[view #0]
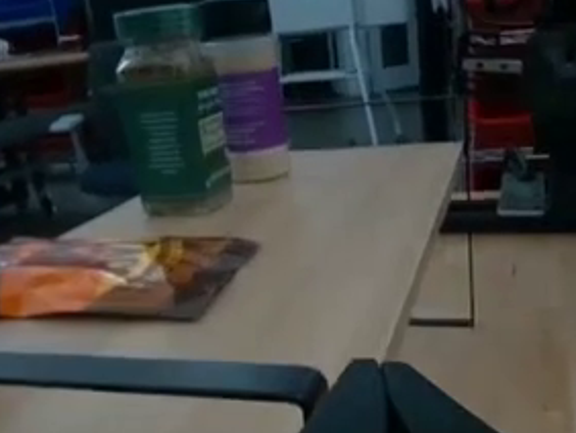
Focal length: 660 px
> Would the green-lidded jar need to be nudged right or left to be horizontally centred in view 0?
Right.
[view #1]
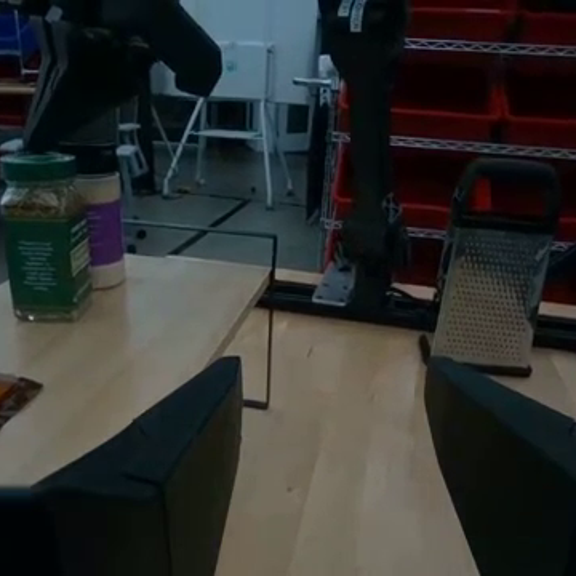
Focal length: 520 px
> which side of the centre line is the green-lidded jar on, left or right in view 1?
Left.
